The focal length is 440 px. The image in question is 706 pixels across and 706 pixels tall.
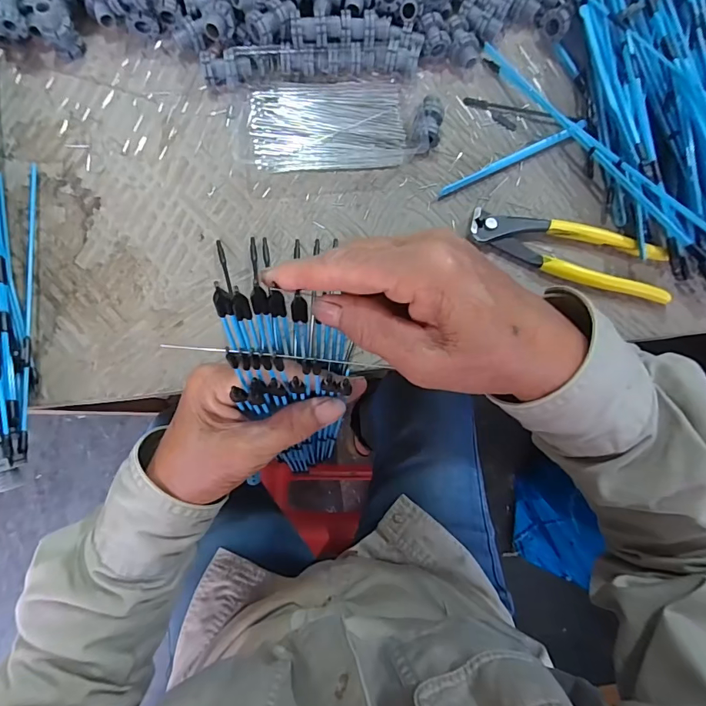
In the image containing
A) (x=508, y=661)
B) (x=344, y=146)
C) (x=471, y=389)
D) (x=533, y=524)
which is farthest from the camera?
(x=533, y=524)

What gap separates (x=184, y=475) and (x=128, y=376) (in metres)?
0.120

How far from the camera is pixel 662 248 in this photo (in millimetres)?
350

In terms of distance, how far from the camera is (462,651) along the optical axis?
255 mm

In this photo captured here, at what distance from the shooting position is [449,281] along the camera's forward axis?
17.2 cm

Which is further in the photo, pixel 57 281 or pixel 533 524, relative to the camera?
pixel 533 524

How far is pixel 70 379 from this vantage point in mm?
313

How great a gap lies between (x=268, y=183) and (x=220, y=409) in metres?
0.201

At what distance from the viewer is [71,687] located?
0.796 feet

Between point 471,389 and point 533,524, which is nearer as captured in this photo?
point 471,389

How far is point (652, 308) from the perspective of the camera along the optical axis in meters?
0.349

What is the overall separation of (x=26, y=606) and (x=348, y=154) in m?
0.365

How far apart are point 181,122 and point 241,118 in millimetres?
48

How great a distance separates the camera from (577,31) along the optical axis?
36.4 centimetres

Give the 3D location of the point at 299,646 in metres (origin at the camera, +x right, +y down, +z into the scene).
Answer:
(-0.037, 0.202, 0.302)

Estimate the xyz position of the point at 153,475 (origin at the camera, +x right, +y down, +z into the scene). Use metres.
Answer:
(-0.110, 0.067, 0.241)

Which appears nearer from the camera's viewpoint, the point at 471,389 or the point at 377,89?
the point at 471,389

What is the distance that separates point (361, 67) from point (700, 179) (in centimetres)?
27.7

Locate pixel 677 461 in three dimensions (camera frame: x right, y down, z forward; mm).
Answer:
(152, 51, 205)

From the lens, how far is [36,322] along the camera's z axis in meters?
0.317

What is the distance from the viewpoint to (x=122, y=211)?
337 millimetres

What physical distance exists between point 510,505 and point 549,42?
95.0 centimetres

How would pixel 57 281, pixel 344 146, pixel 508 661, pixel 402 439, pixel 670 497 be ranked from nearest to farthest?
1. pixel 670 497
2. pixel 508 661
3. pixel 57 281
4. pixel 344 146
5. pixel 402 439
